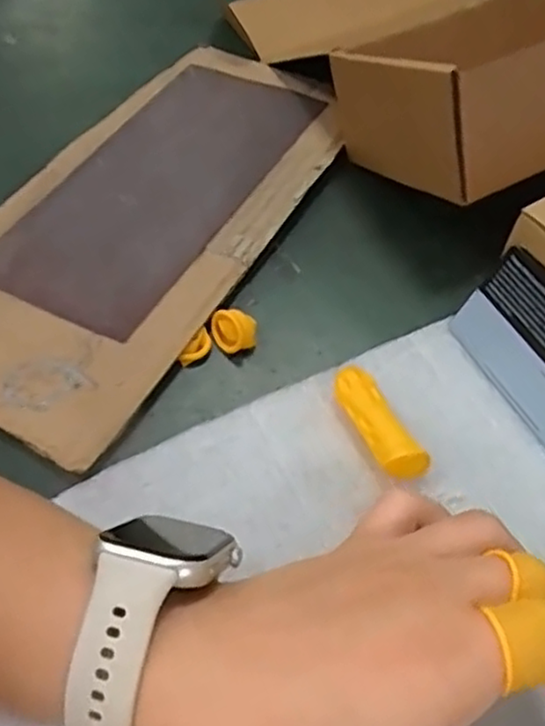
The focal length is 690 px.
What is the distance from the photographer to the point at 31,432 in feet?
0.973

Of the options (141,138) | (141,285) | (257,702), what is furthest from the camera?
(141,138)

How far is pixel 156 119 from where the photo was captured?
38.1cm

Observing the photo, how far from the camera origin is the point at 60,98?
43.5cm

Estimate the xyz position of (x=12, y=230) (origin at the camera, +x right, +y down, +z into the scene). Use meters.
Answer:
(-0.137, -0.069, 0.351)

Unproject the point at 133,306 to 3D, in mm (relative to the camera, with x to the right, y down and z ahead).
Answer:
(-67, -28, 329)

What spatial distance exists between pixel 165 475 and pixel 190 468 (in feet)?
0.034

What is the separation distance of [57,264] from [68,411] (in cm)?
8.5

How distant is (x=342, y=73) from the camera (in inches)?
14.15

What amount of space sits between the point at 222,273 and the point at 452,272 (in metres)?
0.116

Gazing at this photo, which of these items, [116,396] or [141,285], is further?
[141,285]

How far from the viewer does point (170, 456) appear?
29.4 cm

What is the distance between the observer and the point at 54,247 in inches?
13.67

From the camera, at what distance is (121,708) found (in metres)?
0.196

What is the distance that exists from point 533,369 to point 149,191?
0.207 metres

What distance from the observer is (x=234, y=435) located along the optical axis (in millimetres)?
299

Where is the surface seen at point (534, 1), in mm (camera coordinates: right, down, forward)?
(153, -211, 387)

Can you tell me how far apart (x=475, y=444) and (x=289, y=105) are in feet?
0.723

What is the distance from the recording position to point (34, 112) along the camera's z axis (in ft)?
1.442

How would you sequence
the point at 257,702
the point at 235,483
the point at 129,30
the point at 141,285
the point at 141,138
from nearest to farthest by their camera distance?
the point at 257,702 → the point at 235,483 → the point at 141,285 → the point at 141,138 → the point at 129,30

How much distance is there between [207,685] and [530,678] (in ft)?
0.269

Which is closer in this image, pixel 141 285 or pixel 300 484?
pixel 300 484

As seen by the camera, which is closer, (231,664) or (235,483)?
(231,664)
